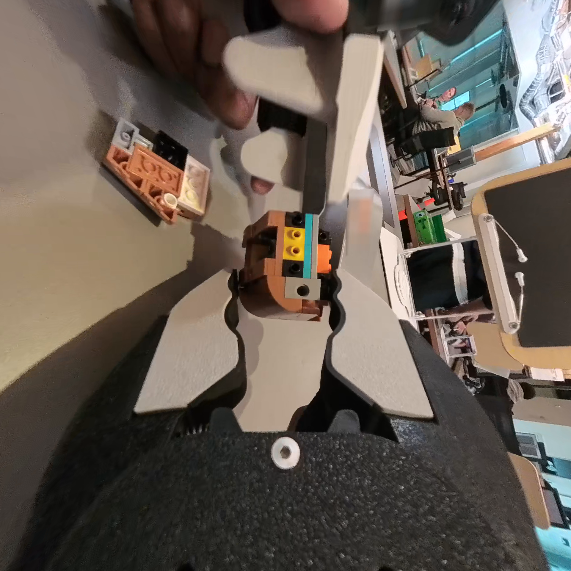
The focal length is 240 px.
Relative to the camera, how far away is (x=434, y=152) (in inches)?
143.46

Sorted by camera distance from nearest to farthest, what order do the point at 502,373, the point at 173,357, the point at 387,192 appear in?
1. the point at 173,357
2. the point at 387,192
3. the point at 502,373

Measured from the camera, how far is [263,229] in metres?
0.116

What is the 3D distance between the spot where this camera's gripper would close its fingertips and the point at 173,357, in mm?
84

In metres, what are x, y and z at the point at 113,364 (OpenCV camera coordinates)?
(-0.075, 0.035, 0.105)

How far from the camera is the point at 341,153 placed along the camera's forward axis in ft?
0.300

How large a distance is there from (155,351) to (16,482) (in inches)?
2.54

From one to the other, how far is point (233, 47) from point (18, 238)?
108mm

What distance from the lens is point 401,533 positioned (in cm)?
4.1

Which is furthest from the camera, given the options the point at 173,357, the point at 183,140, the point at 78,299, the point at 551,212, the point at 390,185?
the point at 390,185

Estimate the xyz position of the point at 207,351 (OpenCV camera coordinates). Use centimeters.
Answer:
(-2.5, 2.1, 7.7)

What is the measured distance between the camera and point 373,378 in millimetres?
70

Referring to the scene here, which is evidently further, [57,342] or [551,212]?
[551,212]

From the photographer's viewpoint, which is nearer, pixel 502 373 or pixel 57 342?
pixel 57 342

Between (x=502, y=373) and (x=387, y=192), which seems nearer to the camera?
(x=387, y=192)

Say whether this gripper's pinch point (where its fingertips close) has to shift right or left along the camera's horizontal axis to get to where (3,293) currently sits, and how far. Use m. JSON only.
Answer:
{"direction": "left", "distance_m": 0.099}

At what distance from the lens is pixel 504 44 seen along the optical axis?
15.418 feet

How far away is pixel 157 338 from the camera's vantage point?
0.267ft

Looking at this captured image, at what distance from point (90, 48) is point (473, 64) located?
24.461 ft

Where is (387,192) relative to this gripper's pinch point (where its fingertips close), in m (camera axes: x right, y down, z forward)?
(0.240, -0.209, 0.417)

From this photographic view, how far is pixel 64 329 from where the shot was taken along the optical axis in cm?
9.5

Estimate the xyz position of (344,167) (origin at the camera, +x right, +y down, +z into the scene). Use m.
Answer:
(0.023, -0.046, 0.093)

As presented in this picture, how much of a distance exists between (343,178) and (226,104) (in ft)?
0.326

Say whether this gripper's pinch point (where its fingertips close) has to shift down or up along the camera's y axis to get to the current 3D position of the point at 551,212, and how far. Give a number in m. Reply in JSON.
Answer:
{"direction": "up", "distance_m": 0.114}

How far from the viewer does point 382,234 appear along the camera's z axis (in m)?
0.455

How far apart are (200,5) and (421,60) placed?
17.928 ft

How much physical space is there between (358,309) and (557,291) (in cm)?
51.1
